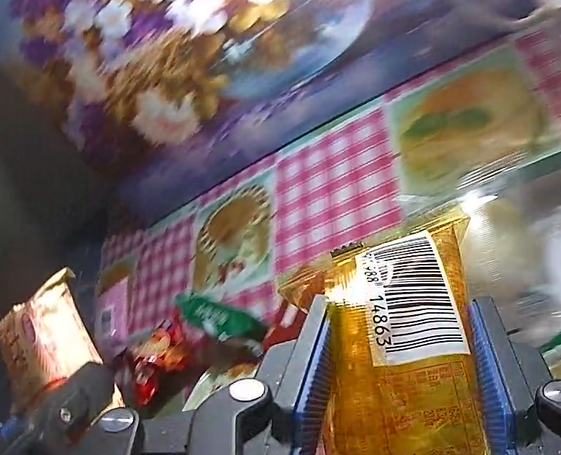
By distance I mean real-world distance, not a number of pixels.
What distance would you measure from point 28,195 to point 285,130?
0.607m

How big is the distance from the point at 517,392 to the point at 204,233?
16.71 inches

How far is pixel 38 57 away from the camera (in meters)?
0.428

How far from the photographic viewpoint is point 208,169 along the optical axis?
1.597 feet

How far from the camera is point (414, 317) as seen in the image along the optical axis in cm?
10.5

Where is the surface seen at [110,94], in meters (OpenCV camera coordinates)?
(-0.191, -0.136, 0.444)

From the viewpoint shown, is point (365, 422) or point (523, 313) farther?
point (523, 313)

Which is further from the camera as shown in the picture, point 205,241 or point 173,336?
point 205,241

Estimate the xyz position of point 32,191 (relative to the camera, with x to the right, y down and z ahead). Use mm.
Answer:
(-484, -55, 754)

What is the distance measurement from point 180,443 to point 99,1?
418mm

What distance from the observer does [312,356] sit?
0.316 feet

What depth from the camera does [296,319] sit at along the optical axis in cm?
29.9

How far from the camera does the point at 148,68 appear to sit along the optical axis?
1.349 ft

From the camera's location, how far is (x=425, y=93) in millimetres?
341

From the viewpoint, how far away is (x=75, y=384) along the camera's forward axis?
0.168 metres

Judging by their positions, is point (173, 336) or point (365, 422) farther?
point (173, 336)

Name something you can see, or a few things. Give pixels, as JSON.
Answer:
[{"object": "clear amber snack pouch", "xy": [405, 389]}]

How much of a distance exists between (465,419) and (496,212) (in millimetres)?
139
